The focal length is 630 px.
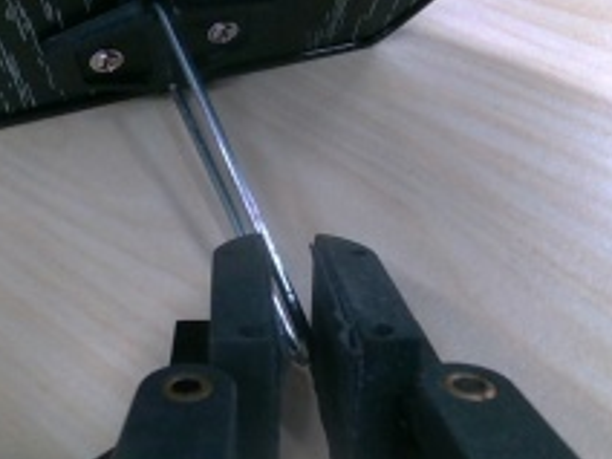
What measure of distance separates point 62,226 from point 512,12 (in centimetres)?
12.9

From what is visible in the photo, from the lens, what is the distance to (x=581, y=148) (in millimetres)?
150

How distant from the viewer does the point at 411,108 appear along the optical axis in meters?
0.153

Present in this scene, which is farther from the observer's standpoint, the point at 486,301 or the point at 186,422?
the point at 486,301

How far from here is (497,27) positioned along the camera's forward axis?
17.2cm

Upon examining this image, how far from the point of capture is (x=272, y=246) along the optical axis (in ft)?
0.377

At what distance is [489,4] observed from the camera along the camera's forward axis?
17.7 cm

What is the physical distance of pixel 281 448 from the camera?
0.337ft

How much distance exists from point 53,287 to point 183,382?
0.062 metres

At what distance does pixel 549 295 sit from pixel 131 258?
0.083 meters

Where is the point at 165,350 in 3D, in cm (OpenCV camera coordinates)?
(-2.6, 2.2, 11.3)

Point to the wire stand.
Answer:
(217, 157)

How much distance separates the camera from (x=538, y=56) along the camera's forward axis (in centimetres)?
16.7

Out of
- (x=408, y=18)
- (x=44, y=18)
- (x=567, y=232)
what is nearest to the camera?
(x=44, y=18)

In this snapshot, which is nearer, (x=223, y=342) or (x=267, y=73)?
(x=223, y=342)

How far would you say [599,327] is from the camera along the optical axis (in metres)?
0.125

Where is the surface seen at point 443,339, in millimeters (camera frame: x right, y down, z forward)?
(25, 21, 120)

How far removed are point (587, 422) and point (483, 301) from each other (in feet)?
0.089
